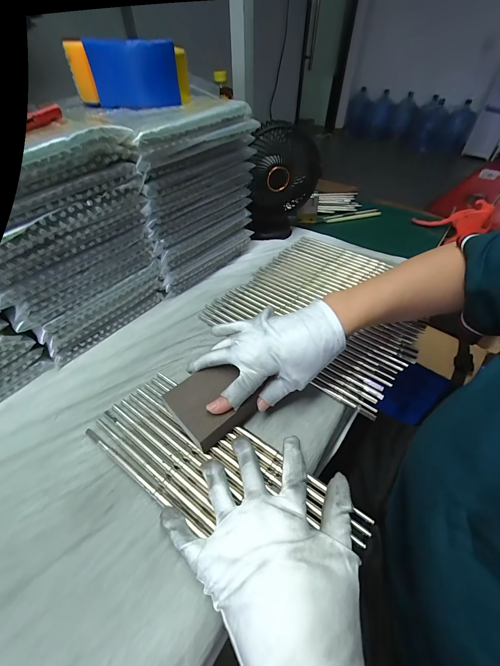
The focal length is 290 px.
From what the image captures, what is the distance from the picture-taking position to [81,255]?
0.330 metres

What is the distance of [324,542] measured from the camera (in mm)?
205

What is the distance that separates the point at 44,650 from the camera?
0.640 feet

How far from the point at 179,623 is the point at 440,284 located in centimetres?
37.7

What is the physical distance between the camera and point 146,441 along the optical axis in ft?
0.954

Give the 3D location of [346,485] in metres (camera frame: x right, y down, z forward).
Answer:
(0.079, 0.125, 0.235)

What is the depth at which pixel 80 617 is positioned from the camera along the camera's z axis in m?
0.206

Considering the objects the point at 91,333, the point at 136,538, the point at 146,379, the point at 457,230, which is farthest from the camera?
the point at 457,230

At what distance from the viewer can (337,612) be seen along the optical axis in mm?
175

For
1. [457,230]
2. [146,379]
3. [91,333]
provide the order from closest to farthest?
[146,379] < [91,333] < [457,230]

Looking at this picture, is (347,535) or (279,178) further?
(279,178)

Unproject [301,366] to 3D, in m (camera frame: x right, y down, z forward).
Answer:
(0.049, 0.032, 0.276)

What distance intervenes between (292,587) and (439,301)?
11.82 inches

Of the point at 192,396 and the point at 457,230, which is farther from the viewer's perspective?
the point at 457,230

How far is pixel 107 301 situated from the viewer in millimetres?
378

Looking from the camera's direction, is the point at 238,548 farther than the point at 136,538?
No

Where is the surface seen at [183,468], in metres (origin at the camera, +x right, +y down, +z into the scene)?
(-0.062, 0.128, 0.270)

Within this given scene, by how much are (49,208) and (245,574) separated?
35.4cm

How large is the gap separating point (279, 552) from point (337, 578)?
0.132 ft

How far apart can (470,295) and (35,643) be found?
1.472ft

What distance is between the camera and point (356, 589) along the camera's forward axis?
19.0 centimetres

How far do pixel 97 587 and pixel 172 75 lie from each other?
0.521m

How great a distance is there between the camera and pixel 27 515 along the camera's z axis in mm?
252
